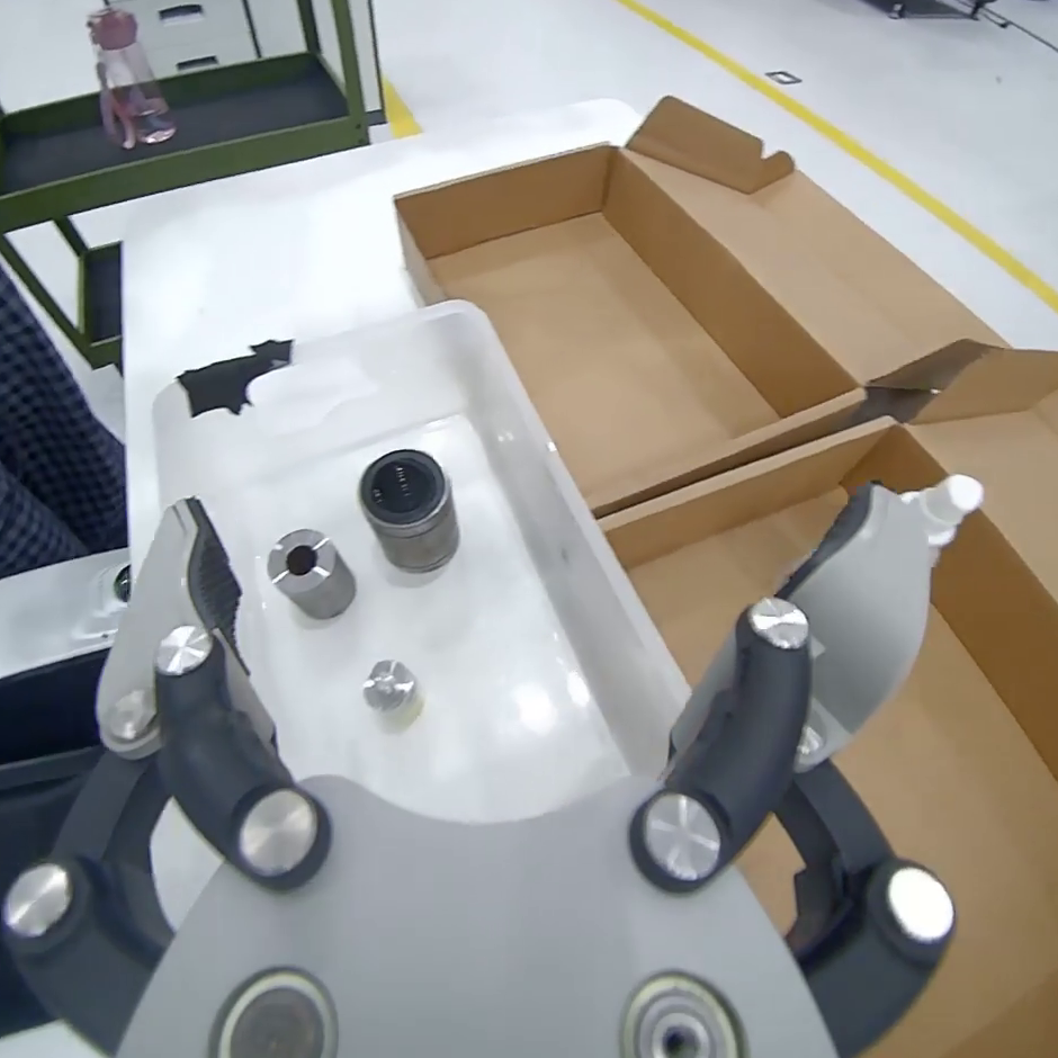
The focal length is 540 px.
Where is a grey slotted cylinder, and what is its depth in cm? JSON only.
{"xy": [312, 572], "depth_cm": 29.5}
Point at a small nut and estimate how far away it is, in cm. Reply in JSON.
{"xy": [395, 691], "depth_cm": 27.0}
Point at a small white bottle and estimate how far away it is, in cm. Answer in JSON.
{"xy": [949, 501], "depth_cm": 20.6}
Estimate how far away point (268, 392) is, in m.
0.329
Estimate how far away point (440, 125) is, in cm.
181.0
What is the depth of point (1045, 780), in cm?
26.4
